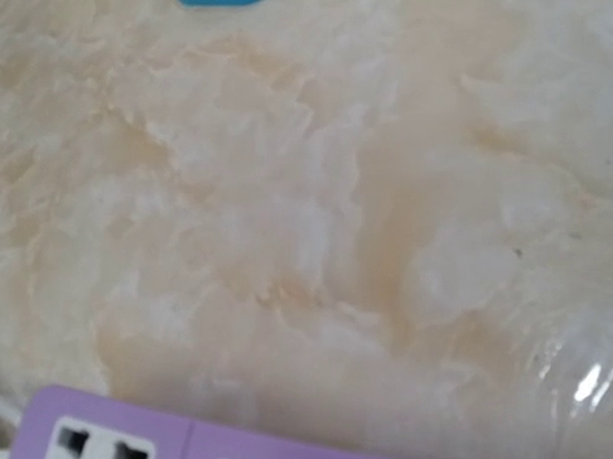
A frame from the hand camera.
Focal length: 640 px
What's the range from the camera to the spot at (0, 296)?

23.2 centimetres.

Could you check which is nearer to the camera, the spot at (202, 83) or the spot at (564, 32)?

The spot at (564, 32).

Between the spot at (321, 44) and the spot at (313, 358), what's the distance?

11.3 centimetres.

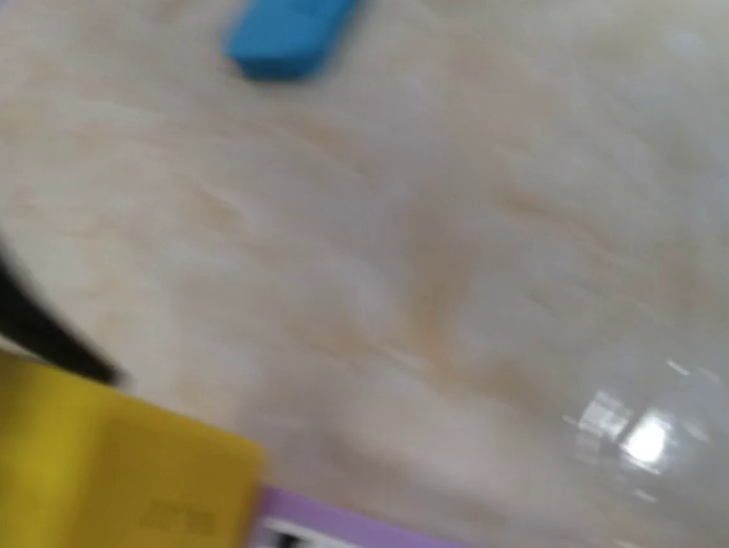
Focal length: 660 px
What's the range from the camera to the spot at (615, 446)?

16.2 centimetres.

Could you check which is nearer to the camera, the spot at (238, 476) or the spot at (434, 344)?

The spot at (238, 476).

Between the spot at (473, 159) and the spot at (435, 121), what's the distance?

2.5 centimetres.

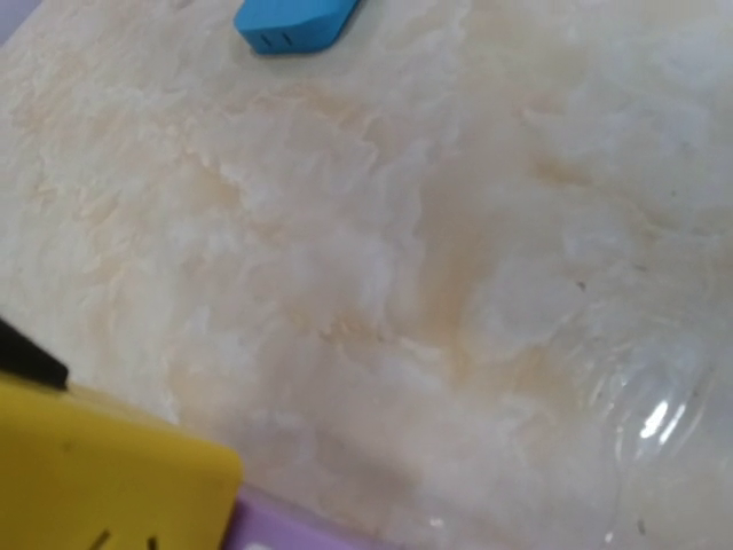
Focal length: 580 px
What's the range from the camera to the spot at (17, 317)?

25.2 centimetres.

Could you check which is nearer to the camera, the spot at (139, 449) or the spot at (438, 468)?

The spot at (139, 449).

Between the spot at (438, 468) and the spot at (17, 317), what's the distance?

21.7 centimetres.

